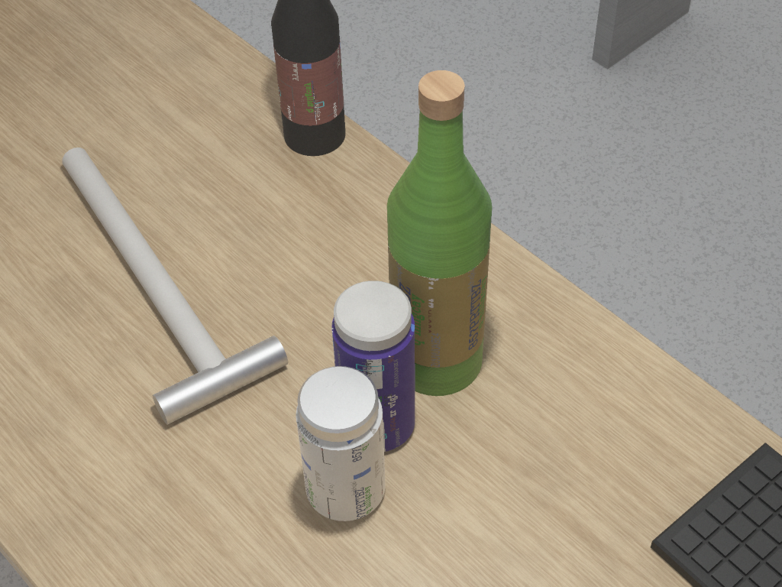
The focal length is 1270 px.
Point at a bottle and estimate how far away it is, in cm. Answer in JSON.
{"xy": [441, 242], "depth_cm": 89.2}
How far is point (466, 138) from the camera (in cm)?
223.7
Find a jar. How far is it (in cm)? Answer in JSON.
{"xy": [379, 350], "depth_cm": 90.2}
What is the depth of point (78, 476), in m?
0.996
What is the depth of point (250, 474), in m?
0.994
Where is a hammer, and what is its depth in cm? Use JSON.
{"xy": [172, 306], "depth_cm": 106.9}
